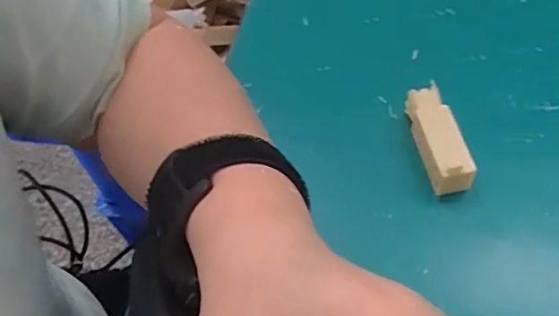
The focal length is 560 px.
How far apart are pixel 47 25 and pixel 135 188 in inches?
3.79

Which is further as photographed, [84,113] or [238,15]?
[238,15]

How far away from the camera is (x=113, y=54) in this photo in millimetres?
278

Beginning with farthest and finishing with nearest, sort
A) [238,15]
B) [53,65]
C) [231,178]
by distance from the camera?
[238,15]
[53,65]
[231,178]

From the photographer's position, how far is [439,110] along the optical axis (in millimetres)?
315

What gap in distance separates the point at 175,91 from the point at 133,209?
594 mm

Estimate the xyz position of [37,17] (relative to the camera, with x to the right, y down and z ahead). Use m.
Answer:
(-0.107, -0.062, 0.246)

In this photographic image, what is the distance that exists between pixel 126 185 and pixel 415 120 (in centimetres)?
16.7

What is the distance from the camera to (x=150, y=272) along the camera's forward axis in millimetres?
239

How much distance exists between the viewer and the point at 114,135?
0.961ft

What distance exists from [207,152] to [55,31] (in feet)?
0.316

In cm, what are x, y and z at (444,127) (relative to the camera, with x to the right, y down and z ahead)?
(9.1, -1.7, 30.6)

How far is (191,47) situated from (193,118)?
0.057 meters

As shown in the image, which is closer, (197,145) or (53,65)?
(197,145)

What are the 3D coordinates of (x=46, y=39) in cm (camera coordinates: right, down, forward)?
(-10.5, -5.3, 25.0)

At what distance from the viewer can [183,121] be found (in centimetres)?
27.3

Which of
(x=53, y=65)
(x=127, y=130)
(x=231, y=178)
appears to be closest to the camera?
(x=231, y=178)

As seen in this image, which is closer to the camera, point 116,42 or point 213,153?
point 213,153

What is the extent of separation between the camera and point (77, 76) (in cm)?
26.4

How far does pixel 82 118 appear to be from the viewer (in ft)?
0.960

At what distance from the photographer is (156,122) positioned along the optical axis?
0.273m

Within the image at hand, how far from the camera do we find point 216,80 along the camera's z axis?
0.292 m
